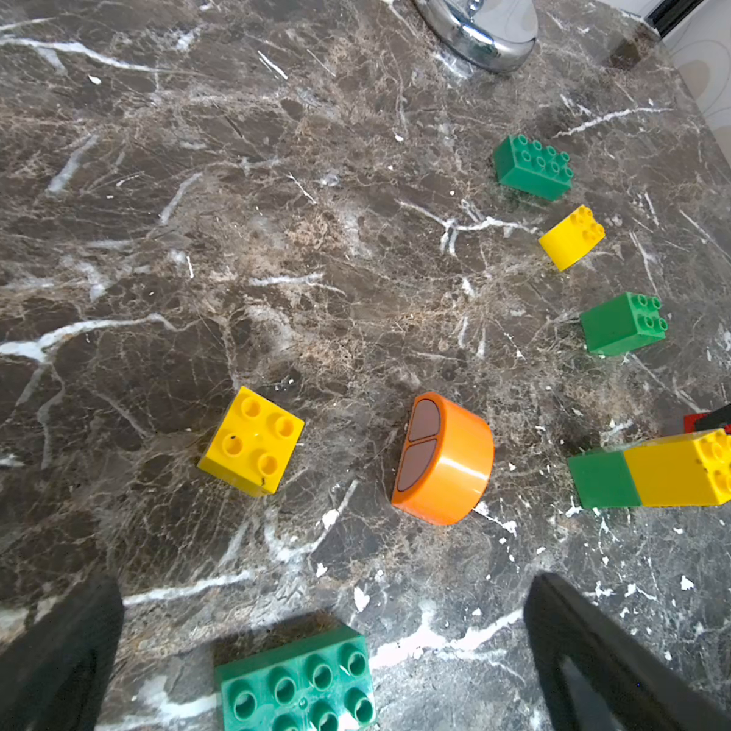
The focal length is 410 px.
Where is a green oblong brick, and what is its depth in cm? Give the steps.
Pixel: (299, 684)
Opposite edges: (220, 698), (371, 674)
Apparent size = √((371 - 220)² + (698 - 674)²) = 153 px
Real size ≈ 6.2 cm
Distance = focal length · real size / apparent size = 410 · 6.2 / 153 = 16.6 cm
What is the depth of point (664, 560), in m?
0.289
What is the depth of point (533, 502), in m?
0.261
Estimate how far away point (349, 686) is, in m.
0.173
